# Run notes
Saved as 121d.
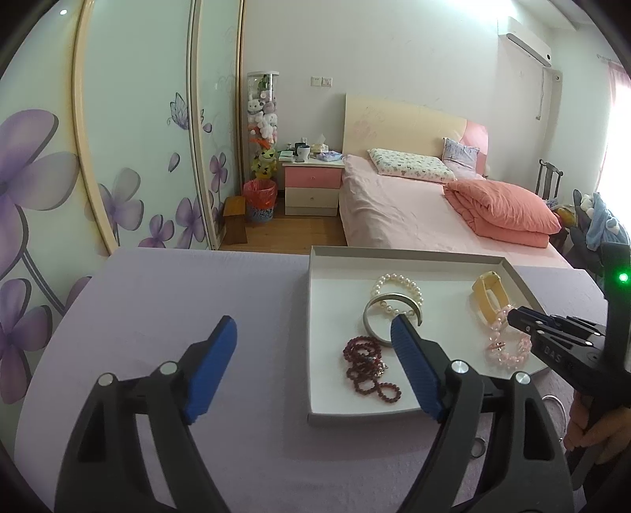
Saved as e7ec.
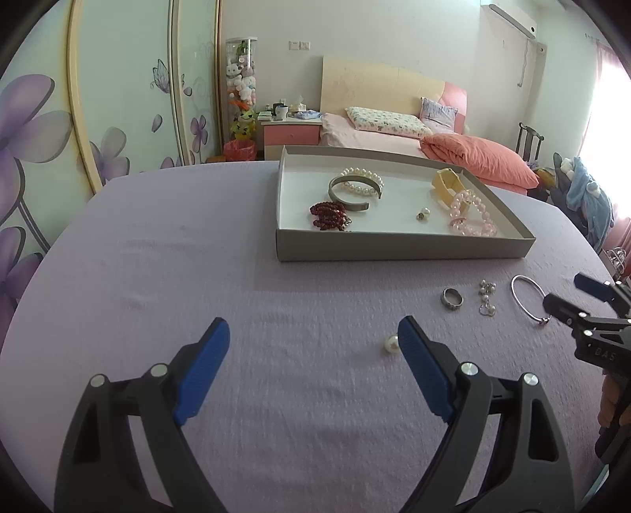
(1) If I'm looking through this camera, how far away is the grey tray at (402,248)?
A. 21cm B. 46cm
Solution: A
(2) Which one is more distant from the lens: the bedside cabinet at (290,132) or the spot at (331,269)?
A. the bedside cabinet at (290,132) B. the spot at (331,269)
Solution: A
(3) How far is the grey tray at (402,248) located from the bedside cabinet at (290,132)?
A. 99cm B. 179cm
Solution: B
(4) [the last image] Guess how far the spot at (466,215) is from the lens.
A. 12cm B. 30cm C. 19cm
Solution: B
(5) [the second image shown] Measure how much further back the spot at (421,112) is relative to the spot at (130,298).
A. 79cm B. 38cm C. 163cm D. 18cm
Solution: C
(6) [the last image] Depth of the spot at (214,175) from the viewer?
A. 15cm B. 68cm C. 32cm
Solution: C
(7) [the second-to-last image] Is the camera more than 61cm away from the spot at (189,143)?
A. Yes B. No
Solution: A
